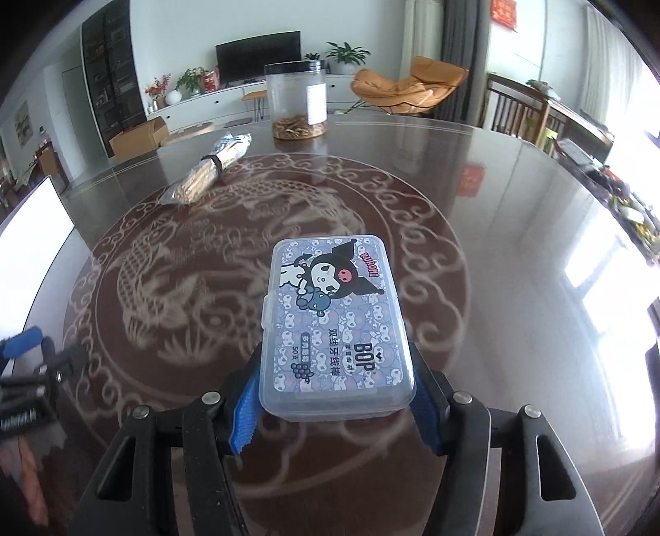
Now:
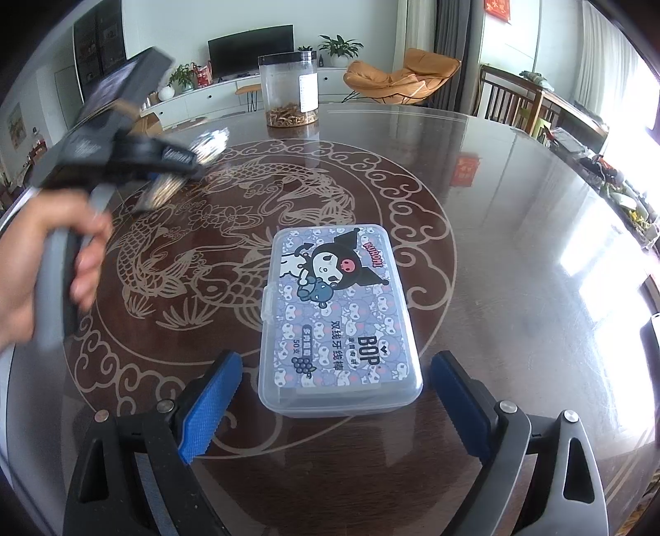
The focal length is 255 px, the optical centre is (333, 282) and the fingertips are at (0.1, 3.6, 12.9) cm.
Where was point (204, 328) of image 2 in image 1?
[207, 363]
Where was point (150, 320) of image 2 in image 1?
[151, 349]
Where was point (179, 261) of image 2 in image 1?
[181, 287]
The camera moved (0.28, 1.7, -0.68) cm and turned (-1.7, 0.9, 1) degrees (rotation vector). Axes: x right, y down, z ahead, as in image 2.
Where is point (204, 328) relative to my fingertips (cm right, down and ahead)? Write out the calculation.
In image 1: (207, 363)
Lens distortion: too large to triangulate
Depth ≈ 13.9 cm
Right of the camera ≈ -7.8 cm
Down from the camera ≈ 2.8 cm
From the fingertips = (right, down, depth) − fingertips = (-7.8, 2.8, 13.9) − (0.1, 3.6, 12.9) = (-7.9, -0.8, 1.0) cm
Between the fingers? no
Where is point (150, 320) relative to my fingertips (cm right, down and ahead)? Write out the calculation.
In image 1: (151, 349)
Lens distortion: too large to triangulate
Depth ≈ 14.1 cm
Right of the camera ≈ -12.6 cm
Down from the camera ≈ 2.6 cm
From the fingertips = (right, down, depth) − fingertips = (-12.6, 2.6, 14.1) − (0.1, 3.6, 12.9) = (-12.7, -1.0, 1.2) cm
Between the fingers? no
